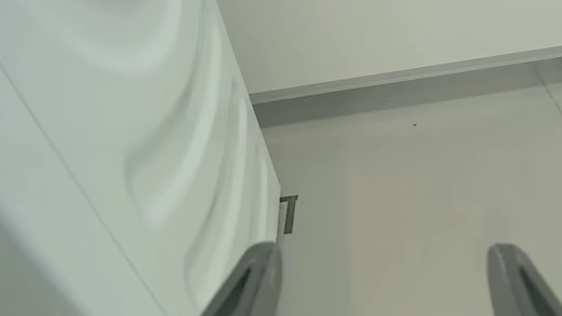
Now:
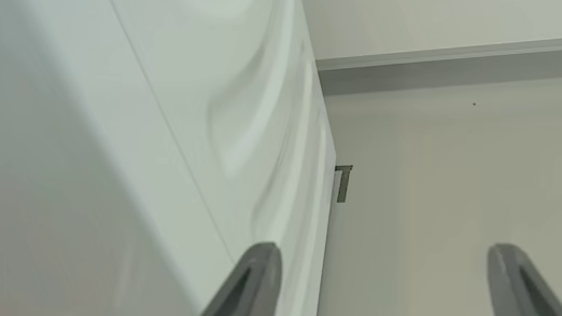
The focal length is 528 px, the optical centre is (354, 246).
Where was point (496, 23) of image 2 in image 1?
[426, 45]
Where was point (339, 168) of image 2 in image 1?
[284, 199]
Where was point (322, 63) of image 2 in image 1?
[257, 96]
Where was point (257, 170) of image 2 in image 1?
[189, 217]
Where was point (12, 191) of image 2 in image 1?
out of view
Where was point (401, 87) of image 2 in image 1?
[341, 112]
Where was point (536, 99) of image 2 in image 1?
[472, 116]
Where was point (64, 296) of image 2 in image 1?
out of view
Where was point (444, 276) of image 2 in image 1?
[393, 299]
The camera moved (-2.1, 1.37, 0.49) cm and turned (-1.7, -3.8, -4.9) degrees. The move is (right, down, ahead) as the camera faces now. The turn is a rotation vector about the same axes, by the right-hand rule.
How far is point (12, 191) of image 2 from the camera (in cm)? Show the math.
Match in image 1: out of view, so can't triangulate
Estimated depth ≈ 23.1 cm
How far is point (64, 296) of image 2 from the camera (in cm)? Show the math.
Match in image 1: out of view, so can't triangulate
Estimated depth ≈ 28.2 cm
